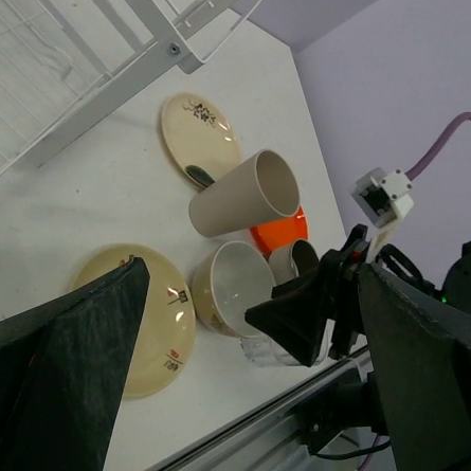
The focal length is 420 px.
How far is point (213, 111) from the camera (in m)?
0.64
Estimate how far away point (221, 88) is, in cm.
70.0
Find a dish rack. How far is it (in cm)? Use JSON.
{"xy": [41, 48], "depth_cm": 44.5}
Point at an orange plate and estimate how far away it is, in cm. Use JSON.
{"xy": [272, 235], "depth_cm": 66.8}
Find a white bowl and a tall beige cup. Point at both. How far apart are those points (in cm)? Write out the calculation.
White bowl: pixel (234, 277), depth ≈ 55.9 cm
Tall beige cup: pixel (258, 193), depth ≈ 47.2 cm
Offset in the image plane ≈ 11.4 cm
Depth offset = 55.9 - 47.2 = 8.7 cm
Total distance = √(offset in the image plane² + depth offset²) = √(11.4² + 8.7²) = 14.3 cm
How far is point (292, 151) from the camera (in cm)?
83.1
